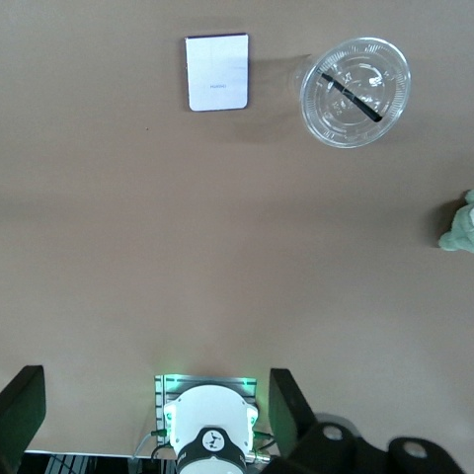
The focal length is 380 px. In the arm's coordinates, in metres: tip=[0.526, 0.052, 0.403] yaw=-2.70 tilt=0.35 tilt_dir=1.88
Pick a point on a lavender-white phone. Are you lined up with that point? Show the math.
Lavender-white phone: pixel (217, 72)
Where the gripper would land: (189, 150)
Error right in the picture ≈ 0.035 m
Error up in the picture ≈ 0.102 m
Picture right, in the arm's axes = (cos(yaw), sin(yaw)) = (cos(-2.70), sin(-2.70)) = (-0.904, -0.427)
Picture up, in the arm's axes = (-sin(yaw), cos(yaw)) = (0.427, -0.904)
Move = error right * picture right + error up * picture up = 0.035 * (-0.904, -0.427) + 0.102 * (0.427, -0.904) = (0.012, -0.107) m
Target = tip + move = (0.526, 0.052) + (0.012, -0.107) = (0.538, -0.055) m
Distance to move = sqrt(0.012^2 + (-0.107)^2) = 0.108 m
Lined up (within 0.02 m)? 0.108 >= 0.02, so no
